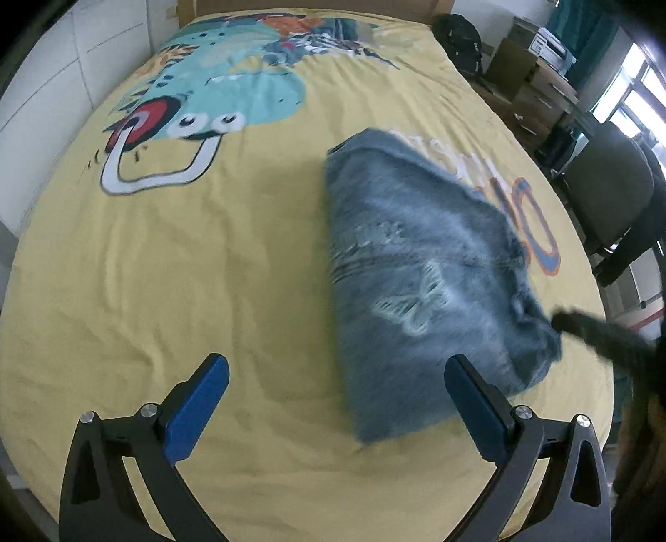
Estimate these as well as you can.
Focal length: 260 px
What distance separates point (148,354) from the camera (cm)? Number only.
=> 21.1
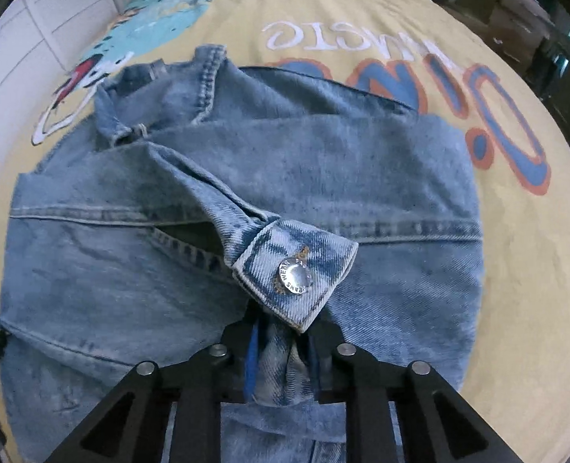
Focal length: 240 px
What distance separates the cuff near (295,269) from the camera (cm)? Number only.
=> 10.2
